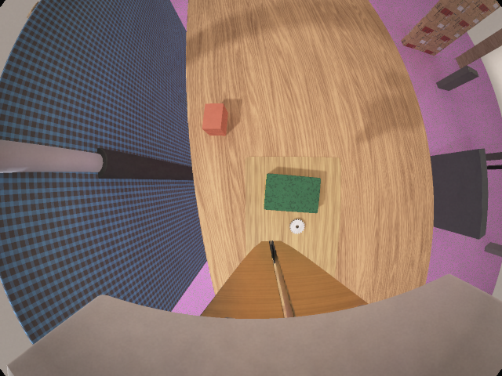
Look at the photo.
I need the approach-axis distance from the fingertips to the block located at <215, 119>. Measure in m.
~0.234 m
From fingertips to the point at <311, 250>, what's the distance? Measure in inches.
~12.8 in
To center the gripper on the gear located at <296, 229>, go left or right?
right
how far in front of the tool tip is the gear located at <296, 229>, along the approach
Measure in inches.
~10.8 in
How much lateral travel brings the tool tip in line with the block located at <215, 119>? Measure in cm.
left by 9.3 cm
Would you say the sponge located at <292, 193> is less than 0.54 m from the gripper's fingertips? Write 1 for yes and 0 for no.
1
